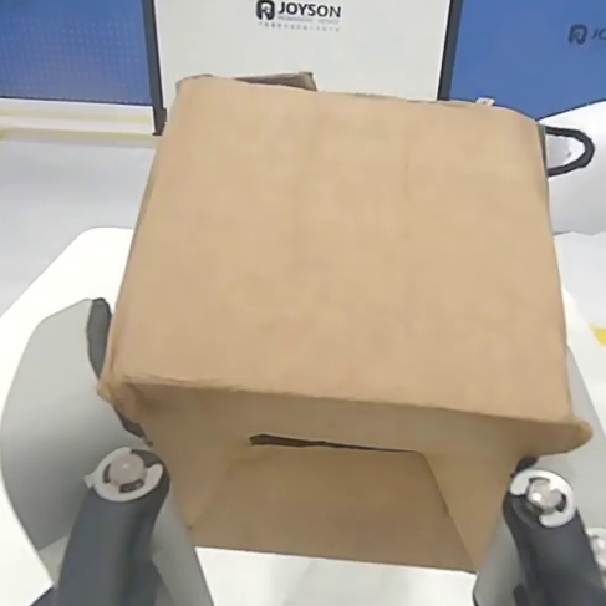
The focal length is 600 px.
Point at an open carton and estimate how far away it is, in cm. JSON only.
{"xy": [339, 304], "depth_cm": 10.3}
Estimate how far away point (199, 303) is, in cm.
10.1
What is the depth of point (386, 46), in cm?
287.4
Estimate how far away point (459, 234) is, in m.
0.112
